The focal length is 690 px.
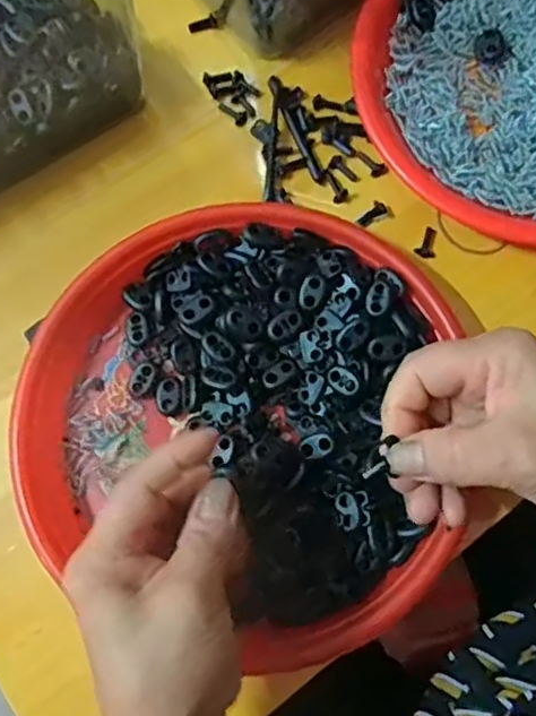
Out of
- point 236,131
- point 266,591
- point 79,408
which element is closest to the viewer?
point 266,591

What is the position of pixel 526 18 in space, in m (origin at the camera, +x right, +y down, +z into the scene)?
(0.163, -0.214, 0.421)

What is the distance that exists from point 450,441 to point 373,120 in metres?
0.224

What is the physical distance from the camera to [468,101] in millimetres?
421

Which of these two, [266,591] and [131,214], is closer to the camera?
[266,591]

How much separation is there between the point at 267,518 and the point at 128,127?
0.846 ft

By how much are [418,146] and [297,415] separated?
0.179 m

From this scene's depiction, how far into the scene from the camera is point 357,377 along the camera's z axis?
355 millimetres

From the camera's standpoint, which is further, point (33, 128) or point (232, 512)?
point (33, 128)

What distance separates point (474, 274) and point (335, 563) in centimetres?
18.5

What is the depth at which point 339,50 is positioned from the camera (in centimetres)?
43.5

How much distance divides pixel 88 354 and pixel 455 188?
0.769ft

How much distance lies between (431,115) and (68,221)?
0.234 meters

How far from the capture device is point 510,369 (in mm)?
265

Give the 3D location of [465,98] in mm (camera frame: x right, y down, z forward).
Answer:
(123, -162, 421)

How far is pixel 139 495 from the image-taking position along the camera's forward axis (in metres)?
0.288

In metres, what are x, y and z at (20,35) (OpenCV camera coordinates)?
(-0.145, -0.191, 0.419)

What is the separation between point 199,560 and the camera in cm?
27.8

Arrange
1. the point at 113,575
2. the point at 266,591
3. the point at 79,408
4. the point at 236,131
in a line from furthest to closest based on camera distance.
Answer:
1. the point at 236,131
2. the point at 79,408
3. the point at 266,591
4. the point at 113,575

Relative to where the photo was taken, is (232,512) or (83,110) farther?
(83,110)

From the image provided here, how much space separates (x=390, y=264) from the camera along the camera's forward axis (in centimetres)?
37.9

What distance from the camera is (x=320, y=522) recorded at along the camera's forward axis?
0.350 metres

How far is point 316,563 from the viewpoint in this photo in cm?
34.9
